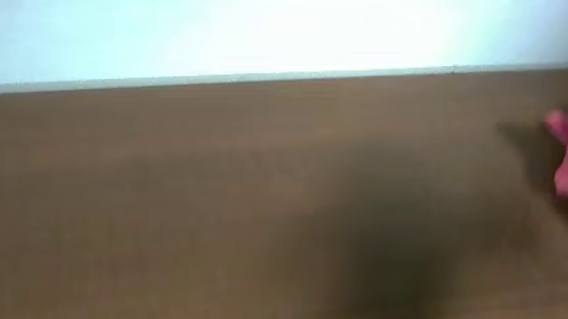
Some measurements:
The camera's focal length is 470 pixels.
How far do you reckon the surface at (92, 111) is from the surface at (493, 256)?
about 48.9 centimetres
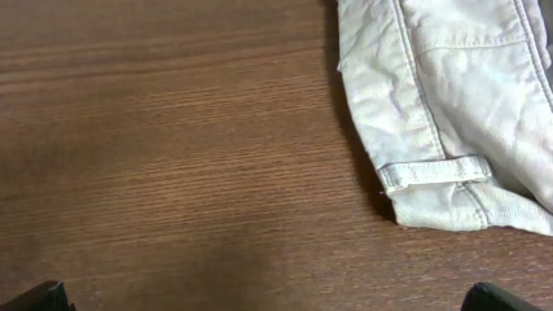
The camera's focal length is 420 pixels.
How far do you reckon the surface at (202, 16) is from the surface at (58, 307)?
about 21.8 centimetres
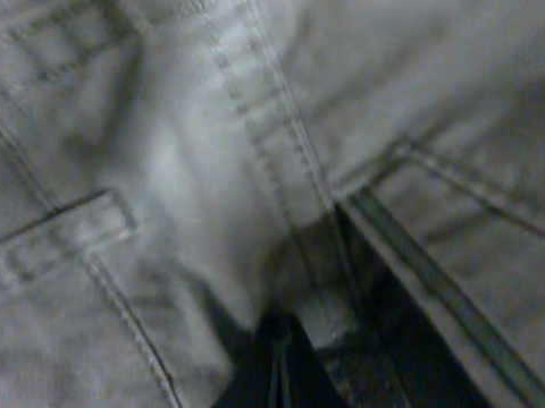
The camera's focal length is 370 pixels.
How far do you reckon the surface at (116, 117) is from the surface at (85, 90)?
about 0.9 centimetres
